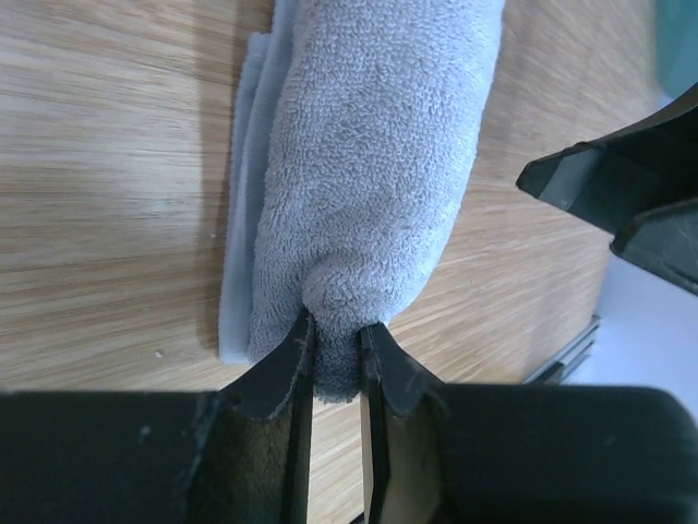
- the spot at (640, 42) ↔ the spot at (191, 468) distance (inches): 23
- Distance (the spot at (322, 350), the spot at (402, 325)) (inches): 5
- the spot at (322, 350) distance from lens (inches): 5
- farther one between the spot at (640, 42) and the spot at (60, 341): spot at (640, 42)
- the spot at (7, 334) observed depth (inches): 4
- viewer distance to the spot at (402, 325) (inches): 10
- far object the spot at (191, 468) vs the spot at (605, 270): spot at (605, 270)
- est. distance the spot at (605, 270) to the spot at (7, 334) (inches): 29
